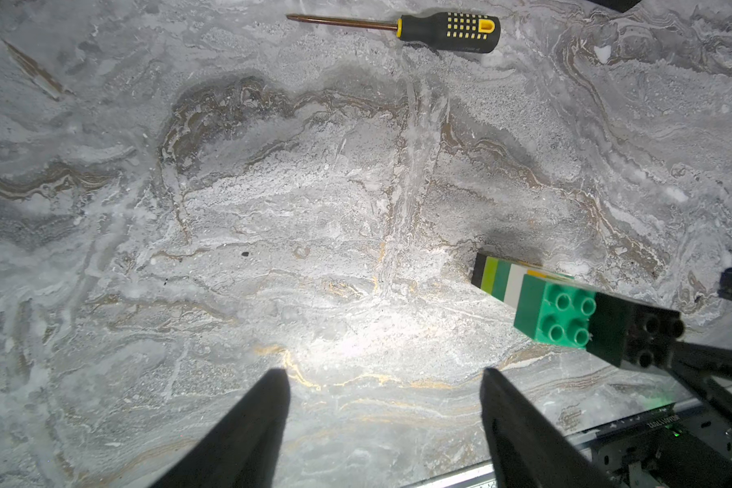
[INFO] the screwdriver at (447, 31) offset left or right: 5.5 centimetres right.
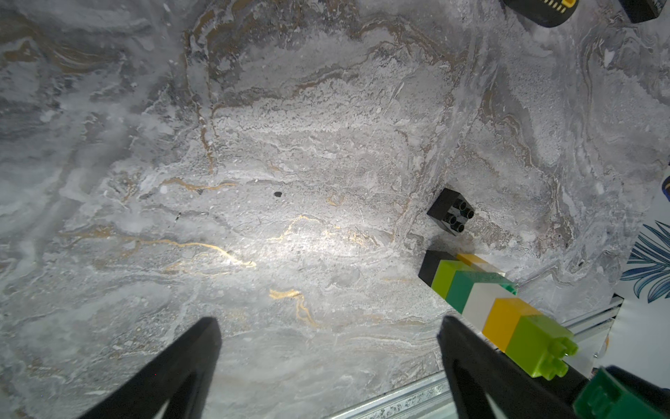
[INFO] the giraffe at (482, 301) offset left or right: 13.0 centimetres right.
